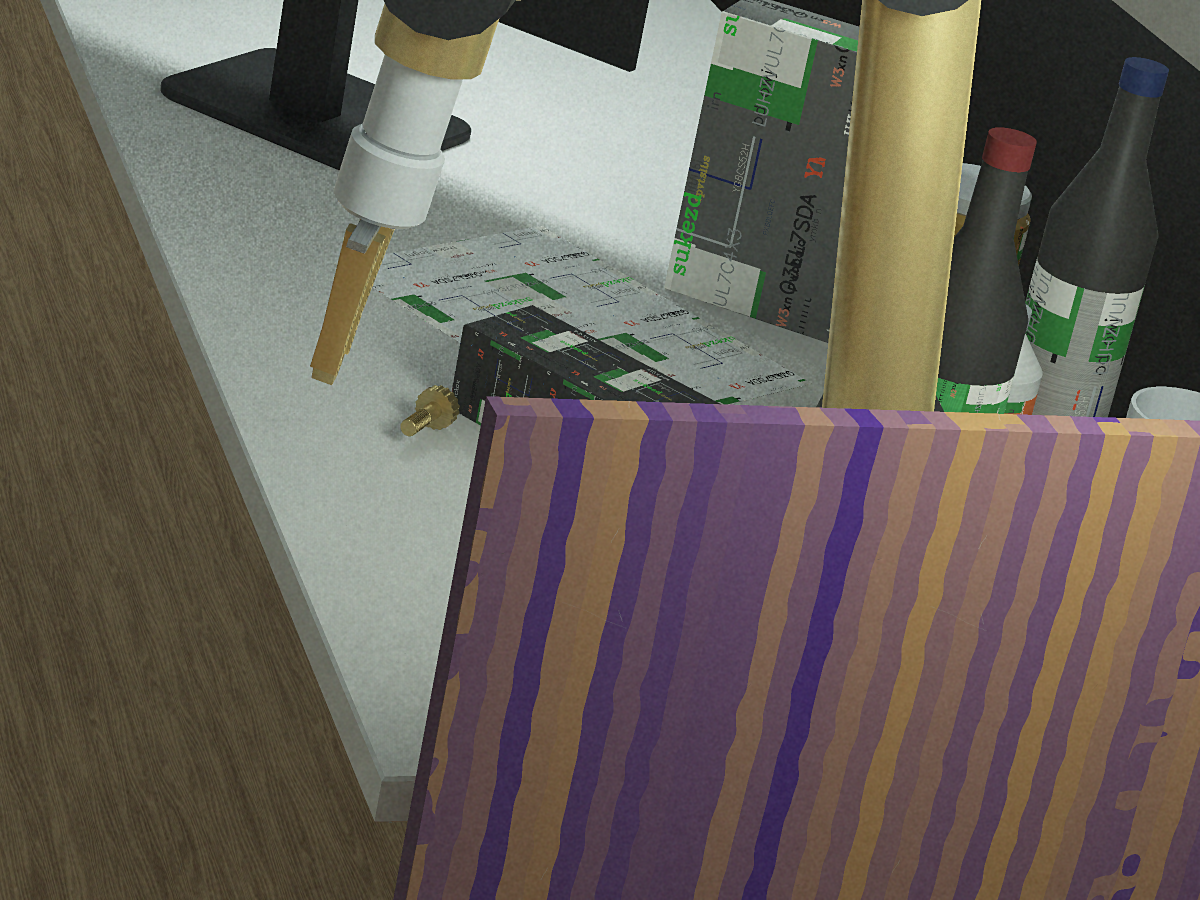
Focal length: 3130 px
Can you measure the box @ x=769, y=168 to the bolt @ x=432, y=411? Roughly 0.39 metres.
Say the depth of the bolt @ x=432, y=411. Roughly 2.08 metres.
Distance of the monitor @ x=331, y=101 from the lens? Roughly 2.55 metres.
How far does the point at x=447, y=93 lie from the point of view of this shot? Roughly 1.83 metres.
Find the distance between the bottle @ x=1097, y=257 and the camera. Roughly 2.12 metres.
